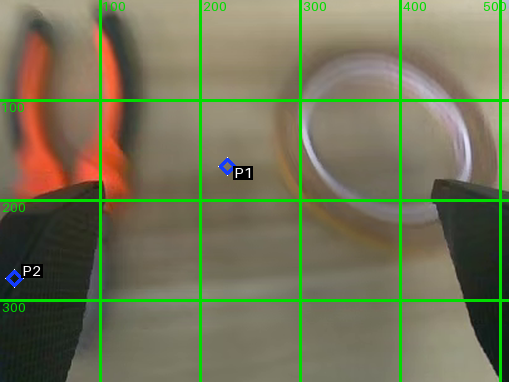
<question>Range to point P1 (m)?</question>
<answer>0.209 m</answer>
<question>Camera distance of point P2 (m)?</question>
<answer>0.063 m</answer>
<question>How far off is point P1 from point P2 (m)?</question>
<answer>0.149 m</answer>
